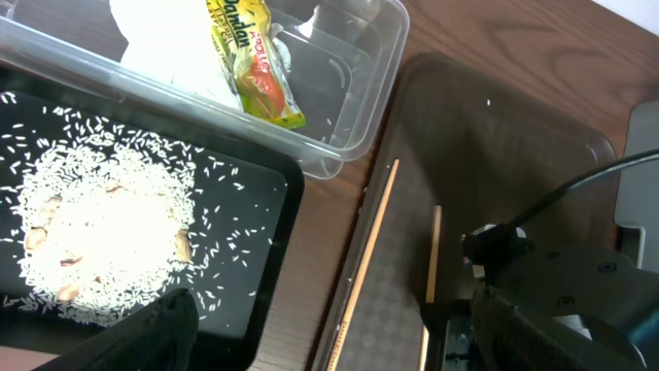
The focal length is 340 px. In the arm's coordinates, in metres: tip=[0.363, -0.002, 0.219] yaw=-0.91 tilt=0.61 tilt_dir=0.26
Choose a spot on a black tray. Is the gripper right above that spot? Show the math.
Black tray: at (35, 331)
Spot straight below the gripper: (268, 244)
Offset right in the picture ~ -0.179 m
Offset up in the picture ~ -0.066 m
Picture right, in the arm's axes = (cos(yaw), sin(yaw)) = (cos(-0.91), sin(-0.91)) = (0.614, -0.790)
Picture up, in the arm's axes = (-sin(yaw), cos(yaw)) = (0.790, 0.614)
Move = offset right * picture right + offset up * picture up = -0.179 * (0.614, -0.790) + (-0.066) * (0.790, 0.614) = (-0.162, 0.101) m
Target = tip + move = (0.363, -0.002) + (-0.162, 0.101) = (0.201, 0.099) m
Distance to move = sqrt((-0.162)**2 + 0.101**2) = 0.191 m
Lined up (within 0.02 m)? 0.191 >= 0.02, so no
